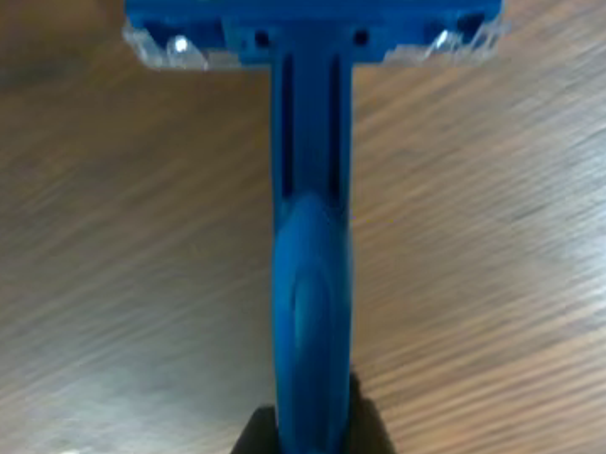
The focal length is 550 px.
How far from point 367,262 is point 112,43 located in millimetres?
49

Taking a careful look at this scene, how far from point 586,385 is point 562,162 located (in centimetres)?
3.9

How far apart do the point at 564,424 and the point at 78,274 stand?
0.087 meters

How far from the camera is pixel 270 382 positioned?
9.7 cm

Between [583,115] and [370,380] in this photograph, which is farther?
[370,380]

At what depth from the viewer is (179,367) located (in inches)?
3.88

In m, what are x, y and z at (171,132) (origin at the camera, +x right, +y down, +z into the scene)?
(-0.019, -0.014, 0.080)

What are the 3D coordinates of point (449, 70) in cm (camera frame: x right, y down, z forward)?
(1.9, -2.0, 7.2)

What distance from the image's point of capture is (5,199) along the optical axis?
0.290 ft

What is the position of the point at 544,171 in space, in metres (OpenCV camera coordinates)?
(0.033, -0.008, 0.076)

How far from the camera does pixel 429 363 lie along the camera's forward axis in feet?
0.300

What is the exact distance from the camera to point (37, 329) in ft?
0.325

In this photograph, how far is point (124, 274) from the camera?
9.2cm

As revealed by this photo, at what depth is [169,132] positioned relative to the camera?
0.080 metres

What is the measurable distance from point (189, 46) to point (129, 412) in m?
0.072

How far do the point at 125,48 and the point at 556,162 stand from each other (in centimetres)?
6.1

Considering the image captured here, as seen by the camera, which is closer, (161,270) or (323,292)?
(323,292)

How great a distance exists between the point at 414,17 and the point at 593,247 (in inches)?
1.69

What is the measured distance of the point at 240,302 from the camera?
3.58 inches

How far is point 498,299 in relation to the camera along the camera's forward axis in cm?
8.5
